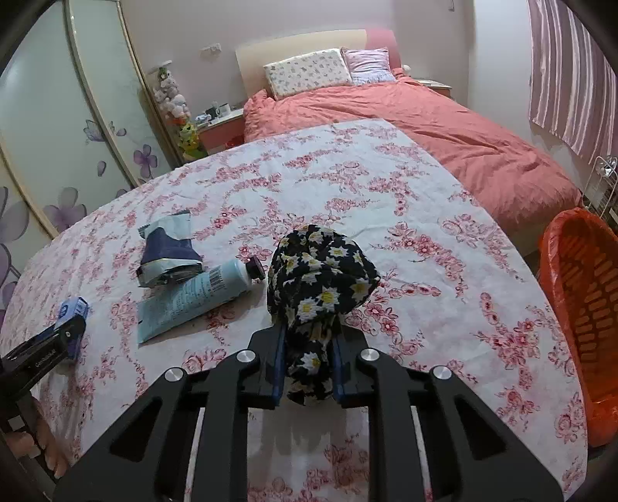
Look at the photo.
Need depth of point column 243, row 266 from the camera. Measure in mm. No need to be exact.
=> Along the camera's viewing axis, point column 243, row 266 is 156mm out.
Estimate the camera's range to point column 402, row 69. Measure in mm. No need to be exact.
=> The camera sees point column 402, row 69 at a depth of 1665mm.
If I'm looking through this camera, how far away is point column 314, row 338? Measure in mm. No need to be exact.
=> From the lens, point column 314, row 338 is about 92mm away.
